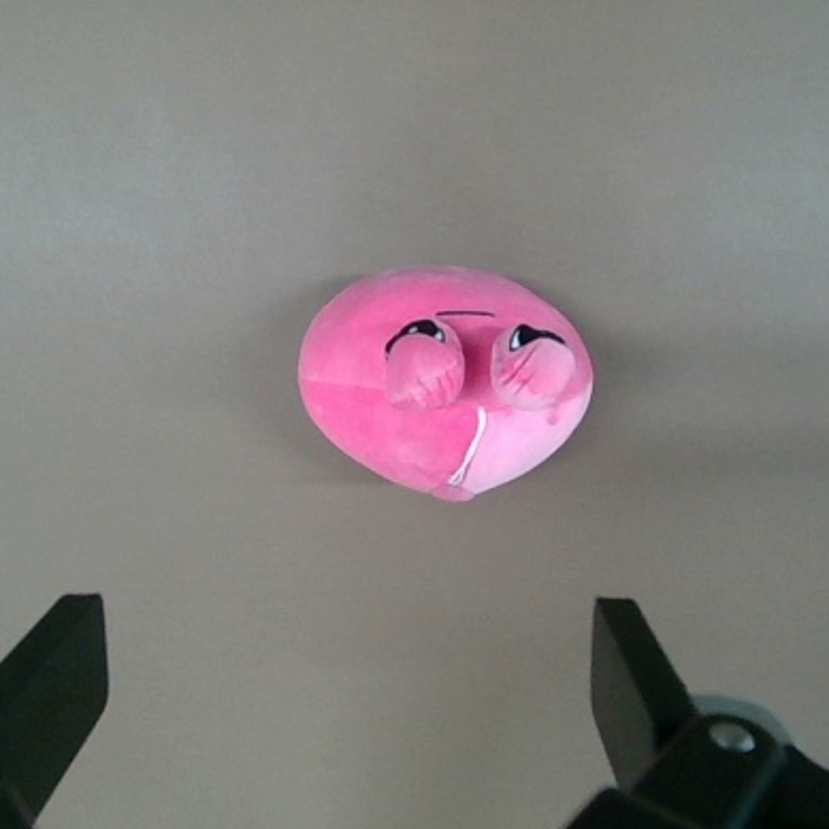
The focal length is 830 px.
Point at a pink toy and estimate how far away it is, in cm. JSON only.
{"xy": [429, 401], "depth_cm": 44.0}
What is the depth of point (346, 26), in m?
0.601
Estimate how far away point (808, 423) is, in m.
0.633
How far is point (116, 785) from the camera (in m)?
0.647
